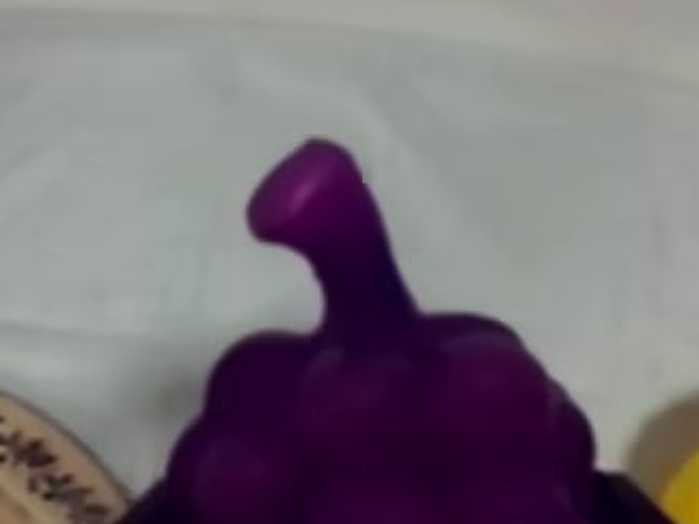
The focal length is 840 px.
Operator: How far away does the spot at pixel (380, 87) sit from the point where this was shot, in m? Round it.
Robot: approx. 0.47 metres
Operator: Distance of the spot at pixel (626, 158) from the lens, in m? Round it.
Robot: approx. 0.46 metres
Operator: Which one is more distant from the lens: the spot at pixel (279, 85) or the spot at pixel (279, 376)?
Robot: the spot at pixel (279, 85)
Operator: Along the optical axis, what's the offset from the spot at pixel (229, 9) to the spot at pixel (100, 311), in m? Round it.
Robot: approx. -0.06 metres
